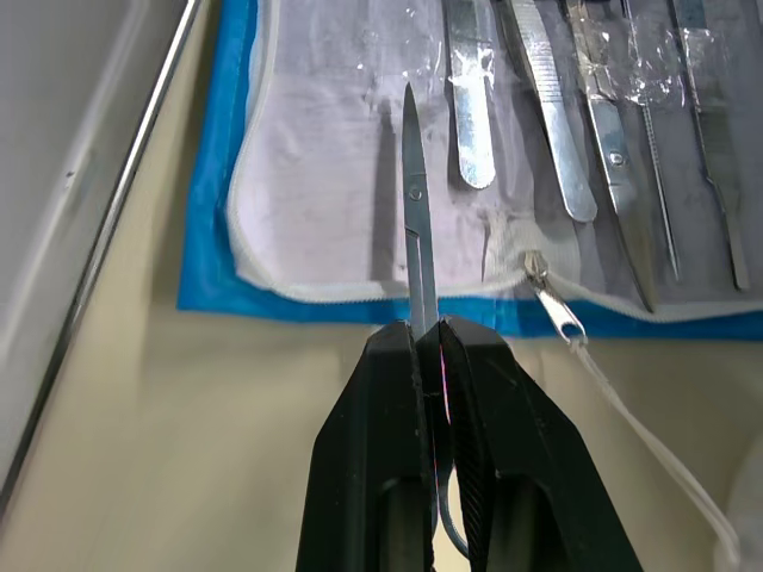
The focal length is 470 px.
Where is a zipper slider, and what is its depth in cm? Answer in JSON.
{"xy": [537, 267], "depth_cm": 13.0}
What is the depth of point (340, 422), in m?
0.067
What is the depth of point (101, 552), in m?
0.117
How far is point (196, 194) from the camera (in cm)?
13.2
